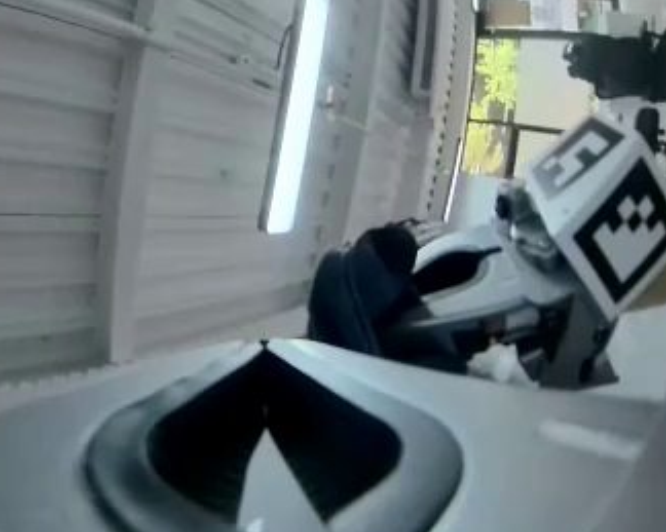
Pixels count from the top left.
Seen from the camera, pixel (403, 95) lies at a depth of 2.774m.
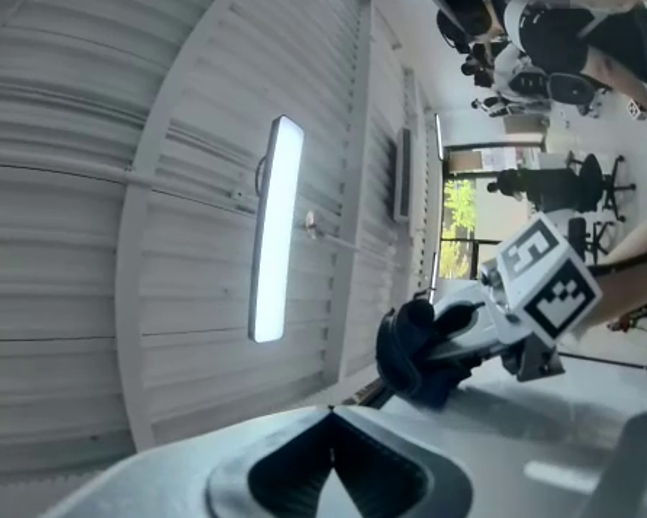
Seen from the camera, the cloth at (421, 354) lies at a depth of 0.182m.
